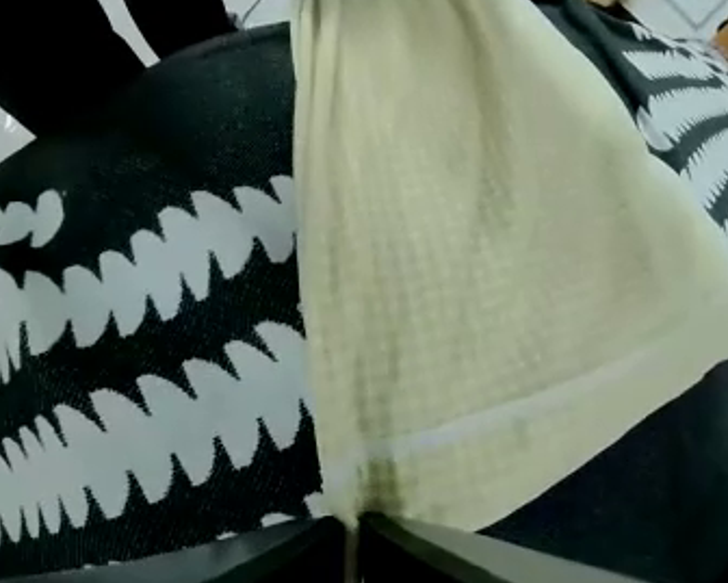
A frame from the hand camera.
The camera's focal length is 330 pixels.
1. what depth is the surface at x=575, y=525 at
0.112 m
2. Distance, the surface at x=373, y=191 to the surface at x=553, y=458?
0.148 m
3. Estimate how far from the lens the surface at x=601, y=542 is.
0.111 m
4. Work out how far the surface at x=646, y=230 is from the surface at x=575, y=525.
0.179 m
